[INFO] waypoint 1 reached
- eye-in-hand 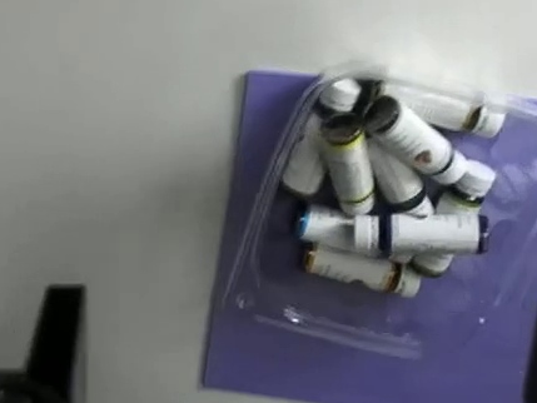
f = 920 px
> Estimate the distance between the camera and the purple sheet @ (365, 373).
around 69.1 cm
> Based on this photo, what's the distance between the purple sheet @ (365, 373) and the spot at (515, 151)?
around 20.0 cm
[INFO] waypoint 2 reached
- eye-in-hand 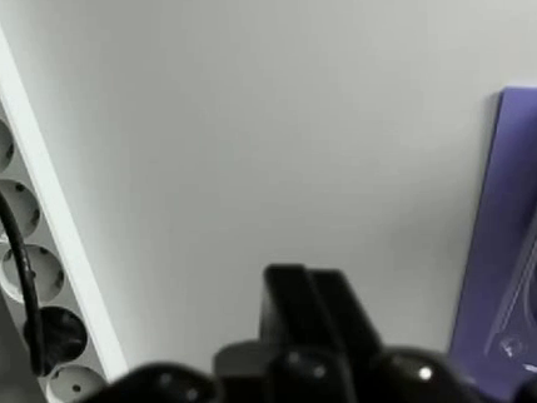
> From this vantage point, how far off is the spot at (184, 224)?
around 57.1 cm
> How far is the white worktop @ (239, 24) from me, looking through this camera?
around 52.9 cm
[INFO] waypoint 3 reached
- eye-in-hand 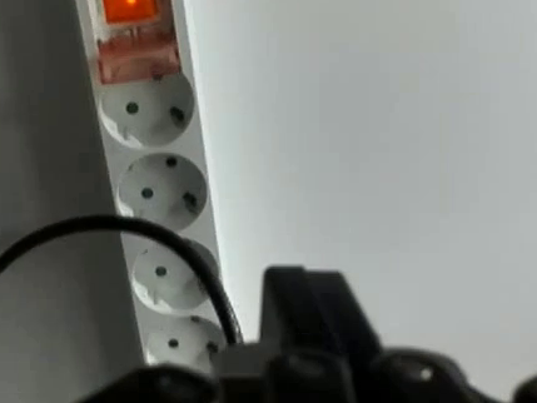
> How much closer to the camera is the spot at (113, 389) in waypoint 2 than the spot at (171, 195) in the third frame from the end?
49.9 cm
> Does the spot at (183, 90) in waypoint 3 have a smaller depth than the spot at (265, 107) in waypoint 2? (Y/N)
Y
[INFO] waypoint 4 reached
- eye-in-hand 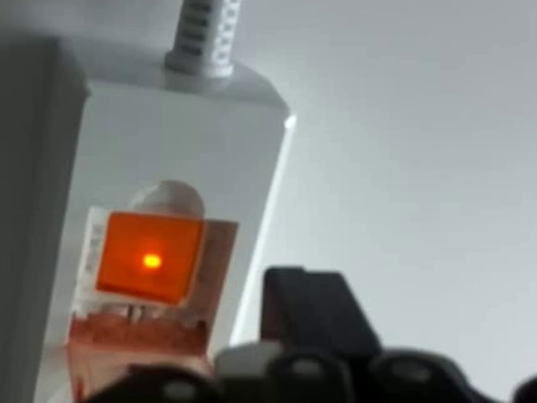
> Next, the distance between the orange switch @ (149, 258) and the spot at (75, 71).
around 4.4 cm
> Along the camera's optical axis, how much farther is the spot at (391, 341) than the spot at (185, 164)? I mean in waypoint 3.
around 10.6 cm
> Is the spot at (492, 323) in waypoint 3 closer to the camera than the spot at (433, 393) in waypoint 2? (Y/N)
N
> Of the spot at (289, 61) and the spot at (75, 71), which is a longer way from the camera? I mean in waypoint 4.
the spot at (289, 61)
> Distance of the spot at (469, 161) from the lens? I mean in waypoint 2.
around 55.9 cm
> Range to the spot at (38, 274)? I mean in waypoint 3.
around 46.0 cm
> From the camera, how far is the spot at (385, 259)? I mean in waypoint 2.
around 58.0 cm
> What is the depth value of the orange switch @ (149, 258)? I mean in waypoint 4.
around 20.4 cm
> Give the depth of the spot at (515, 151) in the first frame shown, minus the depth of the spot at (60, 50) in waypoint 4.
38.5 cm
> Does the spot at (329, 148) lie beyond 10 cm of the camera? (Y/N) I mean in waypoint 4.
Y
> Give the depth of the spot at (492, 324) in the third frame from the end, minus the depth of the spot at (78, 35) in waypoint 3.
17.7 cm
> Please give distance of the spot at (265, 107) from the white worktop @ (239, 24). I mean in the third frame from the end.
around 5.1 cm
